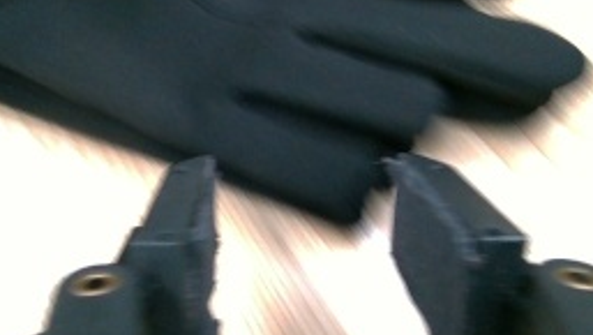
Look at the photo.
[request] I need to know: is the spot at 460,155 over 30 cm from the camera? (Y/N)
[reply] N.
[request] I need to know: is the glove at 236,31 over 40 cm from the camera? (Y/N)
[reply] N.
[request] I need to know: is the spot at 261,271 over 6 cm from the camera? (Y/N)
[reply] Y.
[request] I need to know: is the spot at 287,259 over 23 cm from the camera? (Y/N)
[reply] N.
